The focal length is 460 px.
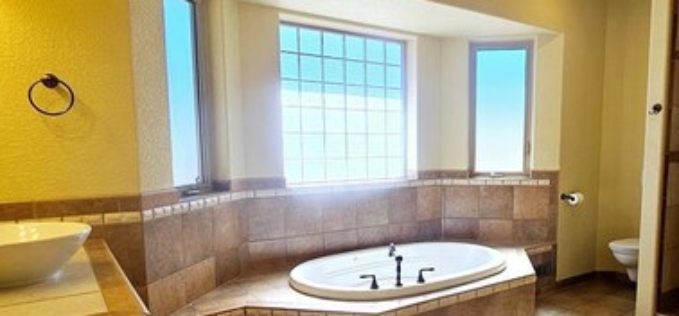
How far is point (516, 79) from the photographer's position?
3759 mm

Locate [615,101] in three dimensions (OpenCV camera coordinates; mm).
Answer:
(2353, -485, 3722)

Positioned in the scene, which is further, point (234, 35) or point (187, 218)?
point (234, 35)

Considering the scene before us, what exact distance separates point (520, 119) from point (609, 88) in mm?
839

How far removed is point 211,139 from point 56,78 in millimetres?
986

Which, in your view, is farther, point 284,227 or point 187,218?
point 284,227

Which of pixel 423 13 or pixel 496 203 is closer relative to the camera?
pixel 423 13

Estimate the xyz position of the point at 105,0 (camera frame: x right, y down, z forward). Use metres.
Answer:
(-0.95, -0.64, 2.14)

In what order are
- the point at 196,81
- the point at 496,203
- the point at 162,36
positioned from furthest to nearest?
the point at 496,203 → the point at 196,81 → the point at 162,36

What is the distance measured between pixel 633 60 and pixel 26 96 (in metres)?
4.03

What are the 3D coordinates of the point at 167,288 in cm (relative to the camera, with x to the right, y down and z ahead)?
(-81, 64, 234)

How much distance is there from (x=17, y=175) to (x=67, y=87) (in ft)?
1.32

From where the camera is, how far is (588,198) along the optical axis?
3.73 m

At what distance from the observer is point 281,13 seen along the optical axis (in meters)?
3.20

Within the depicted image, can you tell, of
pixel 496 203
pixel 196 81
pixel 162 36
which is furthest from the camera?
pixel 496 203

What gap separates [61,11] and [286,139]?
5.01ft

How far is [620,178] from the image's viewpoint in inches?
146

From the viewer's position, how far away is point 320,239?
10.9 feet

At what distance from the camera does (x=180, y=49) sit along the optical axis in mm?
2804

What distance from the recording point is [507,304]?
8.70 feet

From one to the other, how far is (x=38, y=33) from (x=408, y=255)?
2.47 meters

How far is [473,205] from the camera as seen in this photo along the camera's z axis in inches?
146

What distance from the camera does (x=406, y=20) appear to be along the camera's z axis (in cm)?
332
